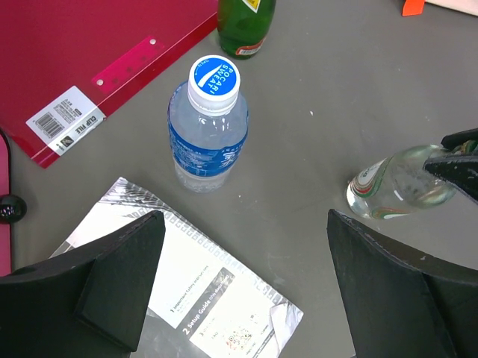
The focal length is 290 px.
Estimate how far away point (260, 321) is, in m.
0.319
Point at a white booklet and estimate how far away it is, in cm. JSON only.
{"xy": [194, 291], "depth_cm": 31.7}
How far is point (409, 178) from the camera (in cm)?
27.2
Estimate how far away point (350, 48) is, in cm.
43.8
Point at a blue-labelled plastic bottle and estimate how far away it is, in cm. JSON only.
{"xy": [209, 127], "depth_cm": 18.9}
